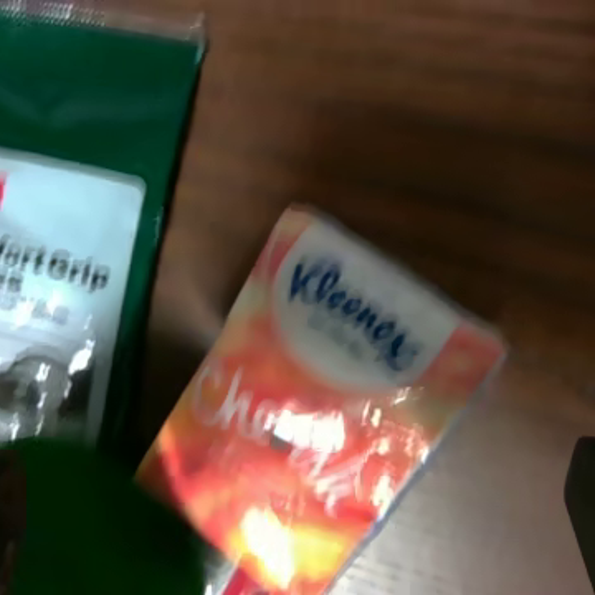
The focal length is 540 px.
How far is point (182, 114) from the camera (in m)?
0.142
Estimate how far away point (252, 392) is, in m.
0.114
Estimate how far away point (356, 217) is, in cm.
13.4
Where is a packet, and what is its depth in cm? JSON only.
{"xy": [347, 366], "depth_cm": 10.7}
